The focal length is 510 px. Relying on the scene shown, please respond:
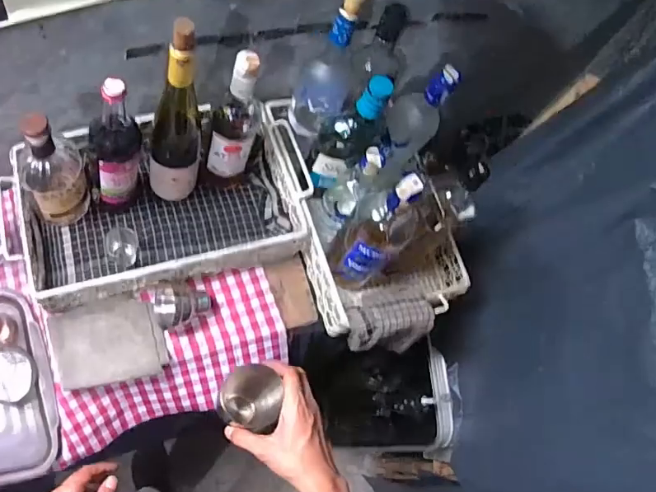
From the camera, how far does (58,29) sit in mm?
522

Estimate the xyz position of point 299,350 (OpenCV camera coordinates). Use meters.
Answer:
(-0.044, 0.167, 0.806)

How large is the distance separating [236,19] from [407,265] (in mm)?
467

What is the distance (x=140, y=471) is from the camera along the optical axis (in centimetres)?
125.7

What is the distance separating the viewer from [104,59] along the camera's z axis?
0.604m

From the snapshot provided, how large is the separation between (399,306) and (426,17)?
47.2 cm

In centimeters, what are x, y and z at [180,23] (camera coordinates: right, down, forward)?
(-13.9, -23.5, 48.0)

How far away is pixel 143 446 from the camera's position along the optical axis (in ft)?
4.208

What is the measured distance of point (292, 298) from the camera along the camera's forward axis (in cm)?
79.4

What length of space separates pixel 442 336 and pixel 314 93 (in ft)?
1.777

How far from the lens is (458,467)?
39.50 inches

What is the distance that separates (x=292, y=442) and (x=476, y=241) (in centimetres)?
53.1

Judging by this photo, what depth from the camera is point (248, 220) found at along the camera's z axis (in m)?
0.810

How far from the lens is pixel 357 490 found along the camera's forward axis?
1449 mm

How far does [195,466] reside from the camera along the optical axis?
129.7 centimetres

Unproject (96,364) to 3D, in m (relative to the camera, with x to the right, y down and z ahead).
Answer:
(-0.318, 0.166, 0.639)
